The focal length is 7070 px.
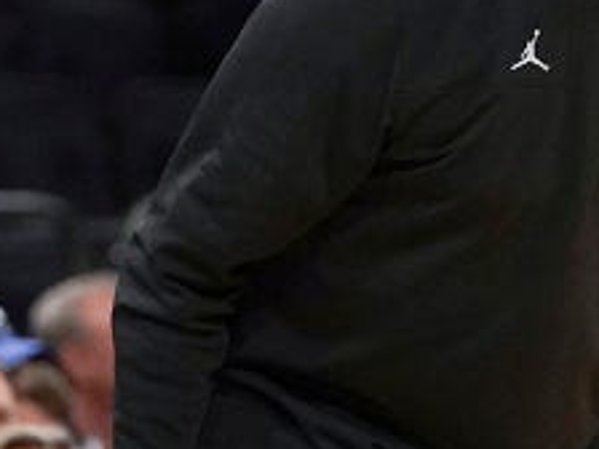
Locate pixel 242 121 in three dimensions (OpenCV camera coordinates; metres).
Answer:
(-0.06, -0.10, 6.96)

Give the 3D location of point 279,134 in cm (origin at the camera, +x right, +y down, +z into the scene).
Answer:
(-2, -9, 692)

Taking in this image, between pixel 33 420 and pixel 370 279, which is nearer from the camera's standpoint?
pixel 370 279

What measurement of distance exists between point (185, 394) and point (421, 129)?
35cm

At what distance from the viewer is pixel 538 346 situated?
23.5ft

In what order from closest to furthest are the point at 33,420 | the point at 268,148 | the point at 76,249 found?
the point at 268,148 → the point at 33,420 → the point at 76,249

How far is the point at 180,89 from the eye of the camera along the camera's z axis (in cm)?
1944

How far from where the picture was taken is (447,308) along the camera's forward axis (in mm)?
7117

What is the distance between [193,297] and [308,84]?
10.7 inches

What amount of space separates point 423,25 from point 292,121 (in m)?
0.20

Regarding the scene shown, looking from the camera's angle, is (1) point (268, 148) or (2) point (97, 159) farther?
(2) point (97, 159)

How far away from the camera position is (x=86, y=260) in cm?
1731

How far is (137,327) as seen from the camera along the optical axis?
23.2 ft

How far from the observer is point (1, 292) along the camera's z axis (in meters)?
17.3

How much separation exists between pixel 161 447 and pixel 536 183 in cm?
46

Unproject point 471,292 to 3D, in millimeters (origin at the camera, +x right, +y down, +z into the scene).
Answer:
(173, 69, 7116)

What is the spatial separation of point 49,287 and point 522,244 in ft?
33.8

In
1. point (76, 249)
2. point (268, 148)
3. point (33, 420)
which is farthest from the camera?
point (76, 249)

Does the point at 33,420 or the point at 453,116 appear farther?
the point at 33,420

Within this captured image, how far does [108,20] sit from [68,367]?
493cm

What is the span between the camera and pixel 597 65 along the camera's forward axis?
7.11 metres

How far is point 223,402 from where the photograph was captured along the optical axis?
287 inches

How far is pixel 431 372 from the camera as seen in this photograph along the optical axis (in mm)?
7134
